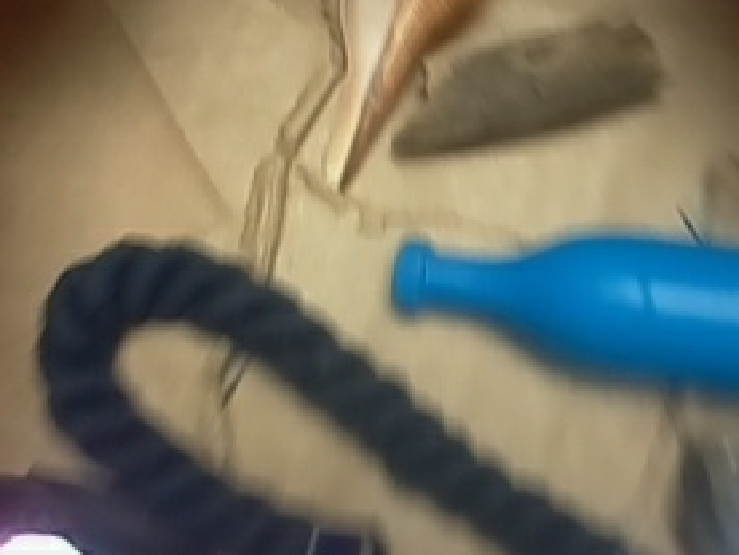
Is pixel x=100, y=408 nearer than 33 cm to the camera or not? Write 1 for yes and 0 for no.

1

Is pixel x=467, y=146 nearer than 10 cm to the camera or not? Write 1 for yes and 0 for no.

0

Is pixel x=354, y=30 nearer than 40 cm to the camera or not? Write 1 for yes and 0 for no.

1

